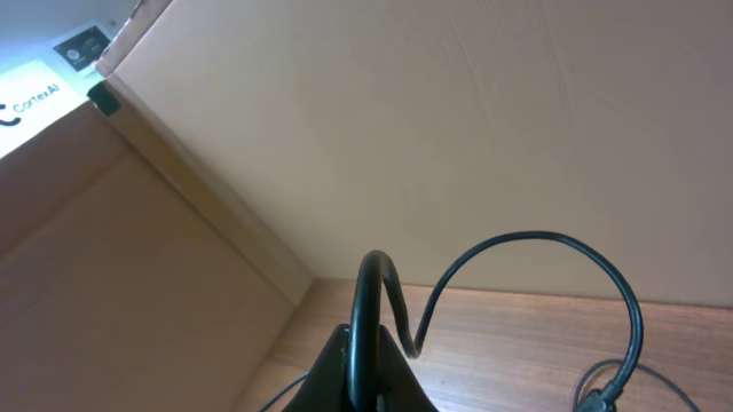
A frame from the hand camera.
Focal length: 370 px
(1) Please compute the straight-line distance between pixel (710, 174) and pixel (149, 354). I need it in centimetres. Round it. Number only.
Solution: 105
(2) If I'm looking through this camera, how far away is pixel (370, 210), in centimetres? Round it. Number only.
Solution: 77
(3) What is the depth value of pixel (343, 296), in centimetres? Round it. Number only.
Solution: 104
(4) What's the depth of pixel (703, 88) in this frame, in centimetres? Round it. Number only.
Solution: 36
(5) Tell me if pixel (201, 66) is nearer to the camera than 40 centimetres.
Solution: no
